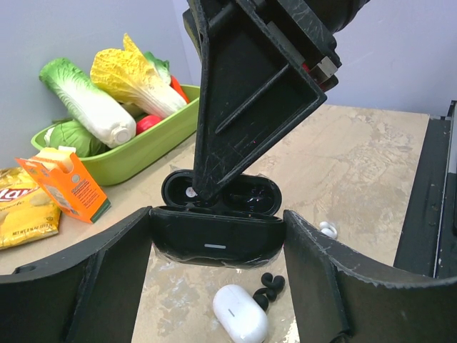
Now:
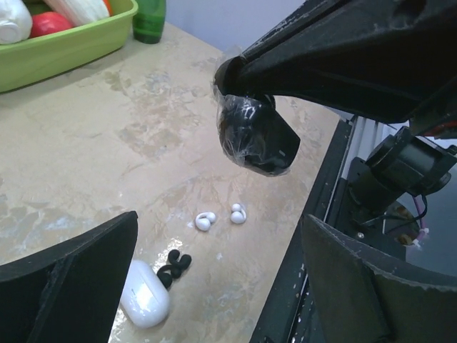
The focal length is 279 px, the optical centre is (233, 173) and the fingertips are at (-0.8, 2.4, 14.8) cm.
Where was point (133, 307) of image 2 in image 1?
[232, 327]
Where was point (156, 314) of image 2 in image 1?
[255, 333]
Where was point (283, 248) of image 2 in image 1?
[390, 258]
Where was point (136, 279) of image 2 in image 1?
[231, 301]
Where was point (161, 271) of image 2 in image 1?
[257, 294]
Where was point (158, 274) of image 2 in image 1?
[254, 296]
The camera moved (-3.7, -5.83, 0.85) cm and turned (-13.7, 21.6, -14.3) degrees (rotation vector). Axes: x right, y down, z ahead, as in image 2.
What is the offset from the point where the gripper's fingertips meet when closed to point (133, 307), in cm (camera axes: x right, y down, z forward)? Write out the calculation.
Same point in image 1: (232, 327)
Lens distortion: small
Corrected for the turn = (232, 327) rotated by (13.7, -21.6, 14.3) degrees = (96, 241)
Disparity in y = 241 − 307 = -66 px
Pixels from centre = 241 − 173 = 68 px
Depth = (focal length × move down − pixels from centre × move ahead) ÷ disparity = (279 × (-5.83) − 68 × 0.85) ÷ (-66) = (-1626.57 − 57.8) ÷ (-66) = -1684.37 ÷ (-66) = 25.5 cm
Right of the camera ≈ -9.3 cm
Down from the camera ≈ 12.4 cm
Offset = (right, down, depth) − fingertips = (-9.3, 12.4, 25.5) − (-0.8, 2.4, 14.8) = (-8.5, 10.0, 10.7) cm
Would closing now pinch that exact spot? no
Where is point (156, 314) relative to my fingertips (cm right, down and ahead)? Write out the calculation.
Same point in image 1: (255, 333)
Lens distortion: small
Corrected for the turn = (255, 333) rotated by (13.7, -21.6, 14.3) degrees = (119, 248)
Disparity in y = 248 − 314 = -66 px
Pixels from centre = 248 − 173 = 75 px
Depth = (focal length × move down − pixels from centre × move ahead) ÷ disparity = (279 × (-5.83) − 75 × 0.85) ÷ (-66) = (-1626.57 − 63.75) ÷ (-66) = -1690.32 ÷ (-66) = 25.6 cm
Right of the camera = (x − centre x) × depth ÷ focal length = (156 − 233) × 25.6 ÷ 279 = -7.1 cm
Down from the camera = (y − centre y) × depth ÷ focal length = (314 − 173) × 25.6 ÷ 279 = 12.9 cm
Offset = (right, down, depth) − fingertips = (-7.1, 12.9, 25.6) − (-0.8, 2.4, 14.8) = (-6.3, 10.5, 10.8) cm
Would closing now pinch that exact spot? no
